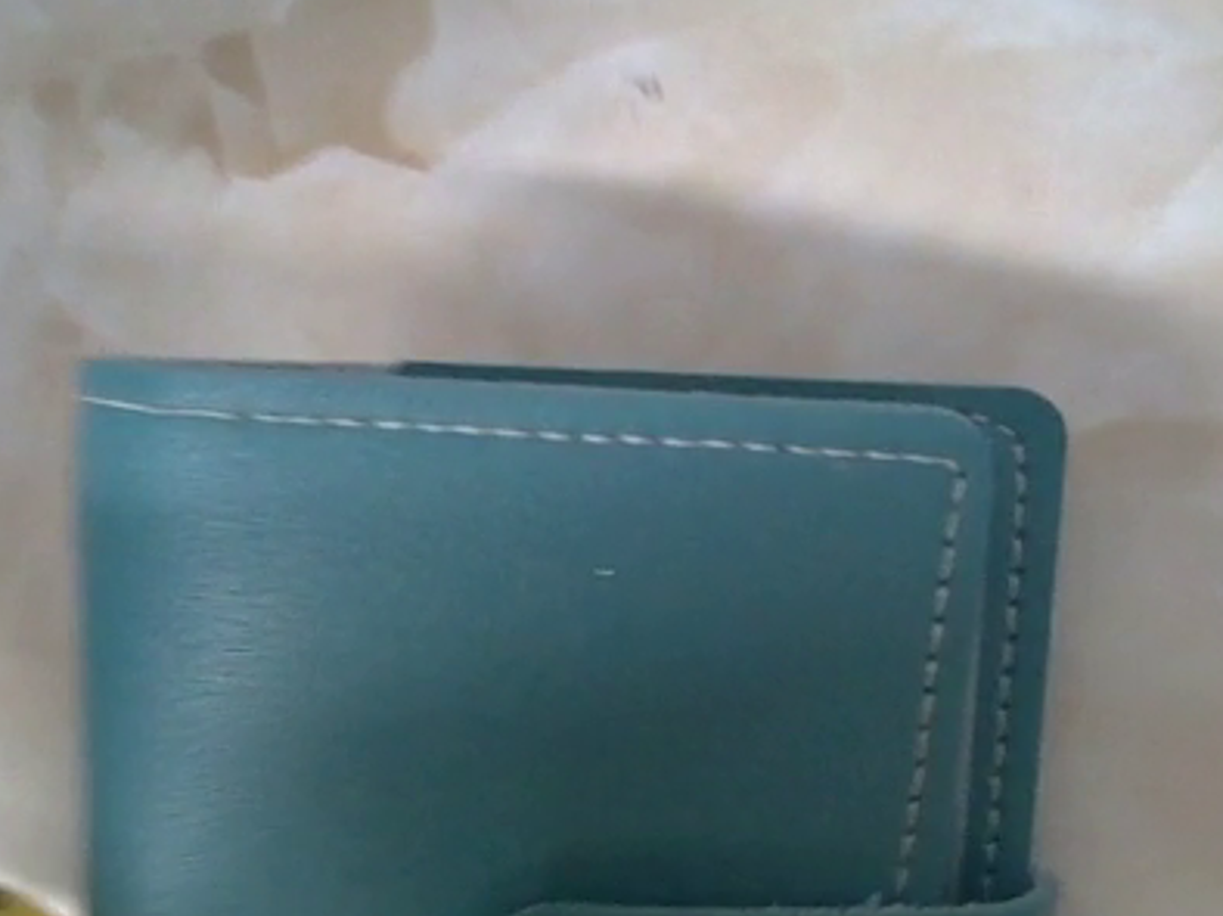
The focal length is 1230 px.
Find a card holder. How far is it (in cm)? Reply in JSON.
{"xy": [597, 700], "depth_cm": 9.6}
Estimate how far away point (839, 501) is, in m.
0.092
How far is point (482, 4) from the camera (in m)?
0.148
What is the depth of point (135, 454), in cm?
9.7
